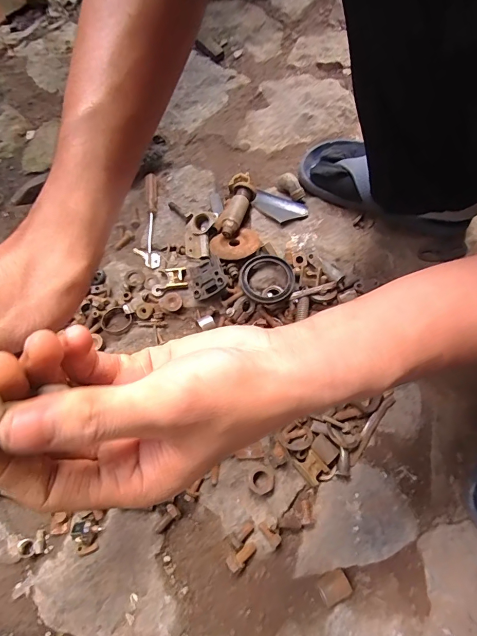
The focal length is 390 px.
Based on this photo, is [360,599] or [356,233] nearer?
[360,599]

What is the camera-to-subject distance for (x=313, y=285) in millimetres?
531

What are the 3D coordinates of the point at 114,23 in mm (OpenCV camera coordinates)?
(-66, -157, 207)

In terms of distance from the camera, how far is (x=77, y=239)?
0.692 ft

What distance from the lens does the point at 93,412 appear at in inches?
5.31

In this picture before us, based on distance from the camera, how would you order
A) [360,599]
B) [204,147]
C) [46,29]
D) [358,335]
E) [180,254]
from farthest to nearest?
1. [46,29]
2. [204,147]
3. [180,254]
4. [360,599]
5. [358,335]

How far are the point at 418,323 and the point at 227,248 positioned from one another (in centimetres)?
36.3

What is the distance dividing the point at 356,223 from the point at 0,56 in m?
0.717

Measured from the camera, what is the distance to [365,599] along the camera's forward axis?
411mm

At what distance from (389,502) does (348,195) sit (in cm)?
40.2

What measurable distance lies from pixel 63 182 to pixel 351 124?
22.32 inches

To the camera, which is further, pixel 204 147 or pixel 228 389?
pixel 204 147

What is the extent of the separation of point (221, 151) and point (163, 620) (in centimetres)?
63.2

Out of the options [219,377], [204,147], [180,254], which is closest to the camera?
[219,377]

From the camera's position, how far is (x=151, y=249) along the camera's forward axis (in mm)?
557

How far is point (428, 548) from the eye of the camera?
429 mm

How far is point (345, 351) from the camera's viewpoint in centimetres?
19.9

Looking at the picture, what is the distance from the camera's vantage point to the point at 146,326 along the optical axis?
1.700 ft

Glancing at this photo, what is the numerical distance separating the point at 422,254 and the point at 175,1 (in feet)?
1.524

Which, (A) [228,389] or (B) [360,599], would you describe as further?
(B) [360,599]

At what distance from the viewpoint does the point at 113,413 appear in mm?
137

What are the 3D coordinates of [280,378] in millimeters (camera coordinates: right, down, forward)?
(19, 27, 175)

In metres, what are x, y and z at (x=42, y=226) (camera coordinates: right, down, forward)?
(-0.104, -0.049, 0.207)
